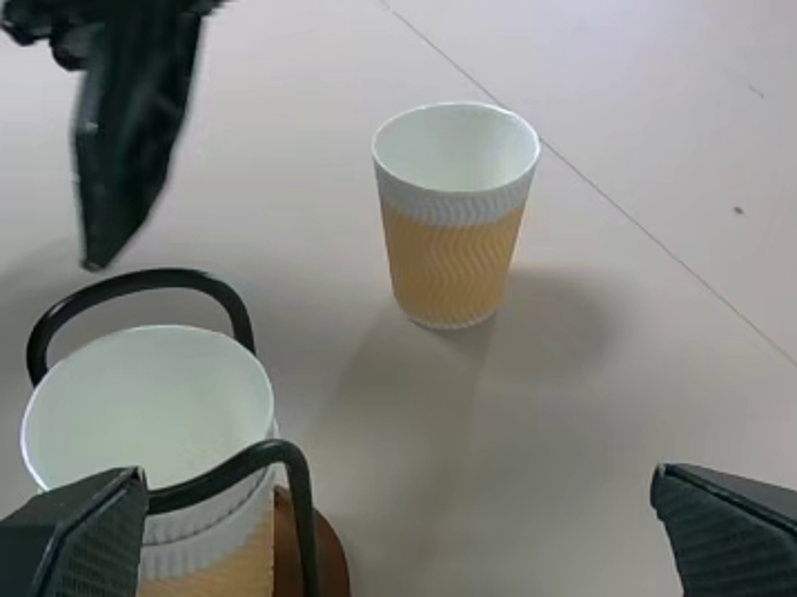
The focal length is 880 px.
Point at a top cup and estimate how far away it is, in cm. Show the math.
Location: (455, 163)
Edge pixels: (449, 104), (481, 320)
Apparent size = √((481 - 449)² + (320 - 104)²) = 218 px
Actual size ≈ 10.3 cm
Depth = focal length · actual size / apparent size = 880 · 10.3 / 218 = 41.6 cm
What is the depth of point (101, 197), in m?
0.223
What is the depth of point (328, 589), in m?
0.329
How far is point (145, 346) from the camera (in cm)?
26.0
